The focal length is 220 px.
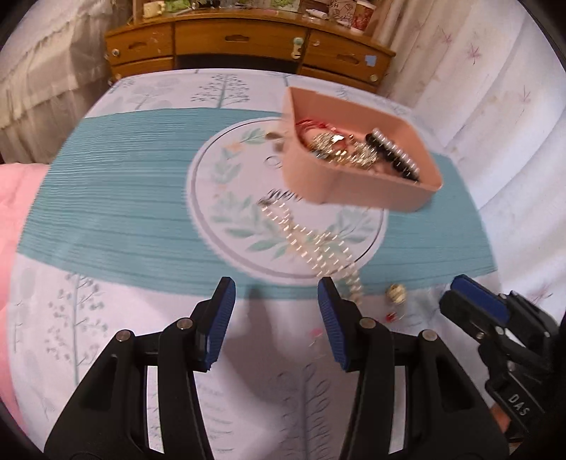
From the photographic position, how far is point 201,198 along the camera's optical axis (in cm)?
18.4

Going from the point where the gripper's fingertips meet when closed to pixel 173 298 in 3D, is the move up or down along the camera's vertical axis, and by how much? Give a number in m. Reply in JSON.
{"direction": "down", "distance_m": 0.020}

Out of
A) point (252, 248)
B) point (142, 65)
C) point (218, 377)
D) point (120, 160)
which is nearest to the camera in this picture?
point (218, 377)

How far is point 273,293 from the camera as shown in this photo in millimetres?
154

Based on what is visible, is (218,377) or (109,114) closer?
(218,377)

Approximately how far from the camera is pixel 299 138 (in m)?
0.237

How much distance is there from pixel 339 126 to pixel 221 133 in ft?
0.507

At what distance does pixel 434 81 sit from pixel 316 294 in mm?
682

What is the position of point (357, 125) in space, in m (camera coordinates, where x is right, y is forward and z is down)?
(0.108, 0.261, -0.132)

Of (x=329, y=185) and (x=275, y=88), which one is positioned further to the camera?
(x=275, y=88)

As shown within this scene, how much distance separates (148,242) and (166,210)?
34 mm

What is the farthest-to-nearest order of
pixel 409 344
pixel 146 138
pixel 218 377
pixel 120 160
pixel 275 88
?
pixel 275 88, pixel 146 138, pixel 120 160, pixel 218 377, pixel 409 344

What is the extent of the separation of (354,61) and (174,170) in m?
0.824

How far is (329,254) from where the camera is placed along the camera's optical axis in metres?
0.176

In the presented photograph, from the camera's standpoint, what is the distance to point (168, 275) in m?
0.146

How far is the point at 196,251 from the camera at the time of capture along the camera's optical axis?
160mm

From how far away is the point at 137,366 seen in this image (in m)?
0.058

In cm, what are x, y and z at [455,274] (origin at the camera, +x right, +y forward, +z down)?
(21.0, 18.8, 6.1)

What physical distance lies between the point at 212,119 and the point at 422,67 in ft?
2.447

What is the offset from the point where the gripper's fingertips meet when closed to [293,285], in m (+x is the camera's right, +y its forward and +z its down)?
(0.012, 0.029, 0.013)

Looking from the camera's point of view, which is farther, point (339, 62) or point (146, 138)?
point (339, 62)

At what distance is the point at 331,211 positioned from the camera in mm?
199

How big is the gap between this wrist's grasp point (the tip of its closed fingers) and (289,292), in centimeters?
3.2

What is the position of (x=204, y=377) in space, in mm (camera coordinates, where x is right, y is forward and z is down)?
(-50, 115, 105)

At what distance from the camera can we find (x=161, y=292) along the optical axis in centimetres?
13.9

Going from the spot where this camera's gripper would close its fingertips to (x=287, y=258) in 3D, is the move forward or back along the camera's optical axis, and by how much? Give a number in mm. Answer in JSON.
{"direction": "forward", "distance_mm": 39}

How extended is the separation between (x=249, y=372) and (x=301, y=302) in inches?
2.55
